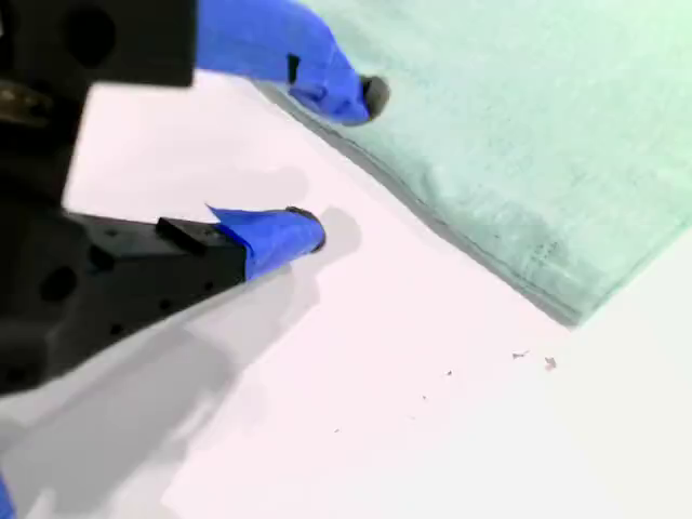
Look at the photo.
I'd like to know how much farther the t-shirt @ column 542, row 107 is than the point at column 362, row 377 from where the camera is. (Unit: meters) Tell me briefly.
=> Something like 0.043 meters.
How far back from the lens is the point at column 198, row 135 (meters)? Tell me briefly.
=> 0.194 meters, roughly.
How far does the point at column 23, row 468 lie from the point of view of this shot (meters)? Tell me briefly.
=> The depth is 0.130 meters.
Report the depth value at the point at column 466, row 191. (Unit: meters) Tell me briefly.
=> 0.152 meters, roughly.
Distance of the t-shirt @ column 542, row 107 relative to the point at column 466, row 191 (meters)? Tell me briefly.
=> The distance is about 0.050 meters.
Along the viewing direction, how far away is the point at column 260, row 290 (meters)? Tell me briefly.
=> The depth is 0.148 meters.
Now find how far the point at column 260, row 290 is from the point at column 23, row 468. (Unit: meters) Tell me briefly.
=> 0.080 meters
